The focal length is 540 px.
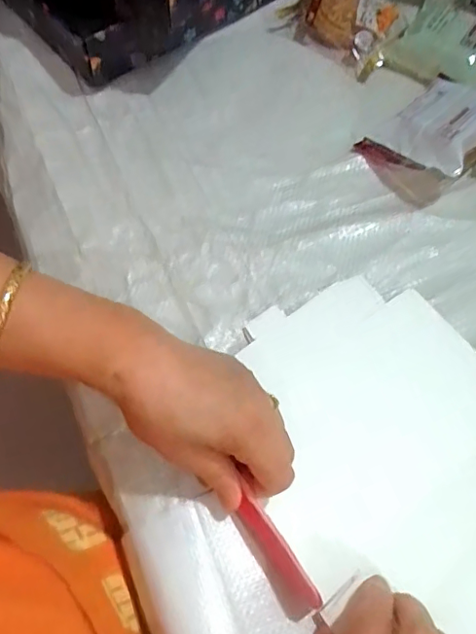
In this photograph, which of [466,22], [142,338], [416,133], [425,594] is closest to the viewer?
[142,338]

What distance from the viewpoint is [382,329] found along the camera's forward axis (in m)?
0.432

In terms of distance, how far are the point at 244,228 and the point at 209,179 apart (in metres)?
0.061

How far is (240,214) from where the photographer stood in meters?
0.479

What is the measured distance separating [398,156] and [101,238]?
278 millimetres

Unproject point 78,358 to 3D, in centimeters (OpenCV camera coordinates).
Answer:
(-8.8, 2.3, 30.3)

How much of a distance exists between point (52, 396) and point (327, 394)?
12.78 inches

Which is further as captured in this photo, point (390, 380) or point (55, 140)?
point (55, 140)

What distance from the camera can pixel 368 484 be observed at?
41.8cm

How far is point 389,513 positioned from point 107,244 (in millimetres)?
315

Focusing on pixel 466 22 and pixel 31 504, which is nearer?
pixel 31 504

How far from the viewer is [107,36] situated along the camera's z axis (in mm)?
500

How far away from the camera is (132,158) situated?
507 mm

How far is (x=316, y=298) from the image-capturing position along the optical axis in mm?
436

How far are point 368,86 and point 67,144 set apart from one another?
30.9 cm

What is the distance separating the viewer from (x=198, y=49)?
1.866 ft

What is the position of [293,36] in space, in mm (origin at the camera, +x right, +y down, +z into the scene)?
(60, -303, 580)

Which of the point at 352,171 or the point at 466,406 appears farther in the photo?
the point at 352,171

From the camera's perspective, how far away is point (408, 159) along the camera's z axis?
0.483 m

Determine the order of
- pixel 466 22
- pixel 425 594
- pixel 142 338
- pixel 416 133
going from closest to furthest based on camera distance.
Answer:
pixel 142 338 < pixel 425 594 < pixel 416 133 < pixel 466 22

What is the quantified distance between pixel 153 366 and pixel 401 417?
21.5 cm

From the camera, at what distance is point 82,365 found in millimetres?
305

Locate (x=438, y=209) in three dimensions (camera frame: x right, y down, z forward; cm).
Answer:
(17.9, -9.6, 48.0)
